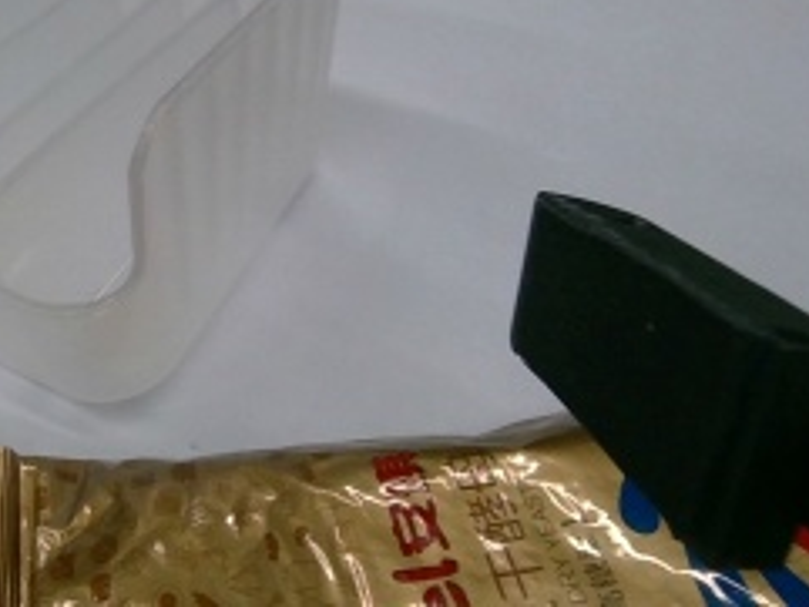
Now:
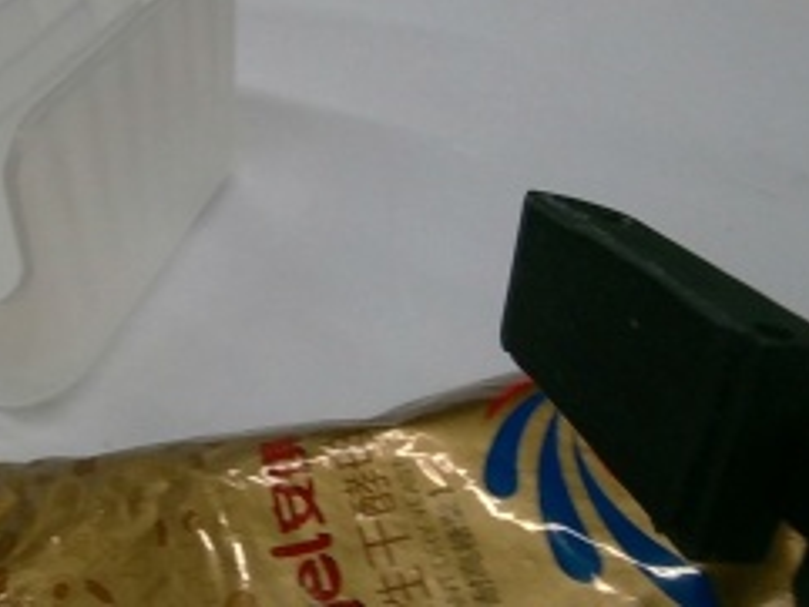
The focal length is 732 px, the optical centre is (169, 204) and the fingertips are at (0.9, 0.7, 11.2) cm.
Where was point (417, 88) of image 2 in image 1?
[503, 89]
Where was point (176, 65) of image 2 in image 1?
[284, 58]
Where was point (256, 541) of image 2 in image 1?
[376, 563]
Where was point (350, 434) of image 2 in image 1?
[470, 454]
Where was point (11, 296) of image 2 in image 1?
[121, 289]
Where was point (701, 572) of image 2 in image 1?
out of view
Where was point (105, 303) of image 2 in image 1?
[198, 300]
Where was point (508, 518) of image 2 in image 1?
[651, 556]
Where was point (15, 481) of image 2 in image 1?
[109, 481]
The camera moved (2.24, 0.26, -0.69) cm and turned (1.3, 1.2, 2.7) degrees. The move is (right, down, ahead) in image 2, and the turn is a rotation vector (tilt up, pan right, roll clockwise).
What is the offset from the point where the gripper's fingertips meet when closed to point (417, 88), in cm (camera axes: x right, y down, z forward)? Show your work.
Same point in image 1: (503, 89)
Lens distortion: small
Without the rotation = (503, 89) rotated by (-1.3, -1.2, -2.7) degrees = (478, 92)
Parallax in x = 478 - 417 = 61 px
Pixels from centre = 478 - 169 = 309 px
Depth = (focal length · move right - pixels from centre · move ahead) / parallax = (732 · 2.24 - 309 · (-0.69)) / 61 = (1639.68 - (-213.21)) / 61 = 1852.89 / 61 = 30.4 cm
Right of the camera = (x - centre x) · depth / focal length = (417 - 169) · 30.4 / 732 = 10.3 cm
Down from the camera = (y - centre y) · depth / focal length = (88 - 204) · 30.4 / 732 = -4.8 cm
Offset = (right, down, depth) - fingertips = (10.3, -4.8, 30.4) - (0.9, 0.7, 11.2) = (9.4, -5.5, 19.2) cm
Would the fingertips close on that exact spot? no
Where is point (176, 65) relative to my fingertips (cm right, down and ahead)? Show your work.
Same point in image 1: (284, 58)
Lens distortion: small
Without the rotation = (284, 58) rotated by (-1.3, -1.2, -2.7) degrees = (261, 71)
Parallax in x = 261 - 176 = 85 px
Pixels from centre = 261 - 169 = 92 px
Depth = (focal length · move right - pixels from centre · move ahead) / parallax = (732 · 2.24 - 92 · (-0.69)) / 85 = (1639.68 - (-63.48)) / 85 = 1703.16 / 85 = 20.0 cm
Right of the camera = (x - centre x) · depth / focal length = (176 - 169) · 20.0 / 732 = 0.2 cm
Down from the camera = (y - centre y) · depth / focal length = (65 - 204) · 20.0 / 732 = -3.8 cm
Offset = (right, down, depth) - fingertips = (0.2, -3.8, 20.0) - (0.9, 0.7, 11.2) = (-0.7, -4.5, 8.8) cm
Would the fingertips close on that exact spot? no
